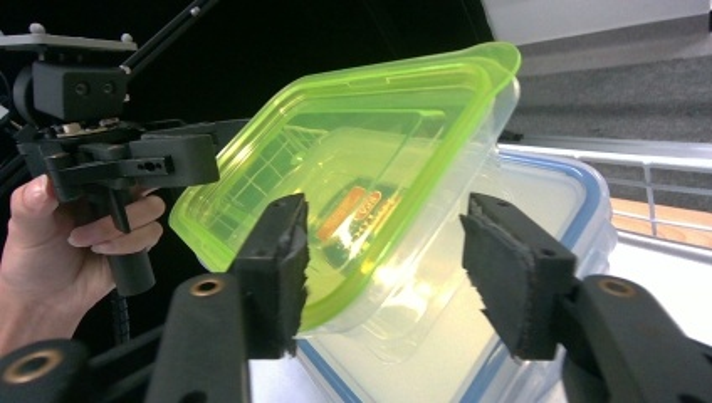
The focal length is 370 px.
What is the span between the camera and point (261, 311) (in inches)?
2.88

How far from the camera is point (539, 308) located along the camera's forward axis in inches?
2.99

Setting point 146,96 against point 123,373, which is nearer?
point 123,373

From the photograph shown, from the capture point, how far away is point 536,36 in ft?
6.327

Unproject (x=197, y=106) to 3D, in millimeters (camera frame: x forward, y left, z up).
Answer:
(1166, 507, 303)

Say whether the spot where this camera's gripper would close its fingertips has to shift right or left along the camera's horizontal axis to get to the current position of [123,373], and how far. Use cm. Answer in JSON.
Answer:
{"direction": "left", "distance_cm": 4.9}

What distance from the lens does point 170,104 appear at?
1.123 meters

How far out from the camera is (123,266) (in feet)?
0.921

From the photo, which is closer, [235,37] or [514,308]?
[514,308]

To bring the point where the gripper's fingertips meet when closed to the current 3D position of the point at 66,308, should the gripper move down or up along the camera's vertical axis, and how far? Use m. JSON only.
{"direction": "down", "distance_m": 0.078}

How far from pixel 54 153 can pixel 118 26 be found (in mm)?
1083

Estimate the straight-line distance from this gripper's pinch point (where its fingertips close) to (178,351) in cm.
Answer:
7.1

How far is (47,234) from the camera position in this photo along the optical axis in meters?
0.249

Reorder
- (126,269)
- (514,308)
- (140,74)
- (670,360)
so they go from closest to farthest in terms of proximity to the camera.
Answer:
(670,360) → (514,308) → (126,269) → (140,74)

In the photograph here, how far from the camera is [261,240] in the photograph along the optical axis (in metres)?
0.079

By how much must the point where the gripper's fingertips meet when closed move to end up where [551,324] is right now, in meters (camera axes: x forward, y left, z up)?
(-0.036, -0.033, -0.020)

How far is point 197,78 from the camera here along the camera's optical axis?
3.752ft

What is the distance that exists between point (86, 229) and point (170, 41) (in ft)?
3.342

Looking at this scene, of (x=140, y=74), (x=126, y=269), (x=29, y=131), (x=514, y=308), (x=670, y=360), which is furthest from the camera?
(x=140, y=74)

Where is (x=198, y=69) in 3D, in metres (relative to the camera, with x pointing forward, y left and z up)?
(1.141, 0.491, 0.413)

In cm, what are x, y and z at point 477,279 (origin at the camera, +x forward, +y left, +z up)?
(10.6, -3.6, -2.3)

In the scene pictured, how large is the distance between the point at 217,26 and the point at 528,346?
4.237 ft

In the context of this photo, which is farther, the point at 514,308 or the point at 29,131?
the point at 29,131

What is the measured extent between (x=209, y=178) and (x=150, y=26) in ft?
3.718

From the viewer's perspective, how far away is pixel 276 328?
0.074 metres

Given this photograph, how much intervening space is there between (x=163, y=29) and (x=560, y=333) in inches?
49.77

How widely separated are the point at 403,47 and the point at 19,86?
4.625 ft
